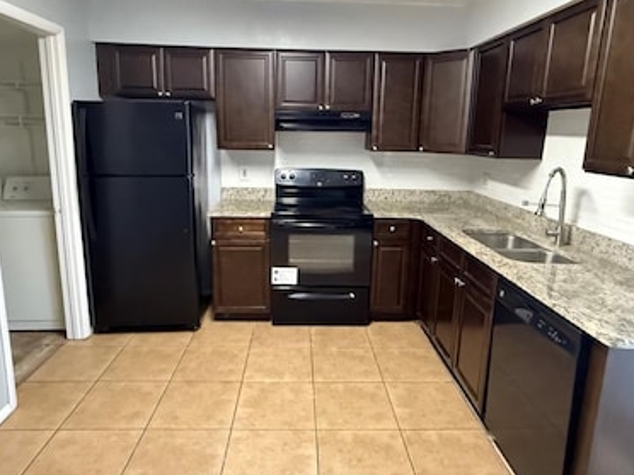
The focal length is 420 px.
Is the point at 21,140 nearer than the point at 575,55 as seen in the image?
No

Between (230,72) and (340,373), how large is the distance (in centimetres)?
240

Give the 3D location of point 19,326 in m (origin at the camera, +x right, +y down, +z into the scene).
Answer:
(-2.27, 0.66, 3.22)

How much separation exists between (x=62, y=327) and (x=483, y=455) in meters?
3.01

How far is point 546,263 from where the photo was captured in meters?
2.19

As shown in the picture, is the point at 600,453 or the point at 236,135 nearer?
the point at 600,453

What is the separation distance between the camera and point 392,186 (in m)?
3.79

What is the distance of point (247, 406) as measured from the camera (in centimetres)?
243

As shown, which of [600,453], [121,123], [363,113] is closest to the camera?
[600,453]

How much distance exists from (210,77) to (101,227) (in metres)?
1.41

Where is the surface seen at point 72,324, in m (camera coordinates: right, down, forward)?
(-1.80, 0.63, 3.11)

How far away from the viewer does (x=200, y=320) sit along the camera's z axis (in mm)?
3374

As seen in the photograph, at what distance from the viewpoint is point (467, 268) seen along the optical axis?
2.40 metres

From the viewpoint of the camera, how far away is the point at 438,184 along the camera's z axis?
380cm

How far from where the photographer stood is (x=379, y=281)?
3391mm

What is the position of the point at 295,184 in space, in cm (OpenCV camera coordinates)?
(-19, -47, 360)

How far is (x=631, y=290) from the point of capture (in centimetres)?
176

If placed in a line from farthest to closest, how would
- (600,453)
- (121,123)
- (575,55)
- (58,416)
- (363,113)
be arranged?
(363,113)
(121,123)
(58,416)
(575,55)
(600,453)

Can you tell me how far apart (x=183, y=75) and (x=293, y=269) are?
1770mm

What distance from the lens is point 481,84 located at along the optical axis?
293 cm

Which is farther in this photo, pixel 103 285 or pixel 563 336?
pixel 103 285

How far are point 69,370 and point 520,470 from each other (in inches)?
104

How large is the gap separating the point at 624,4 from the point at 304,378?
2.50 m
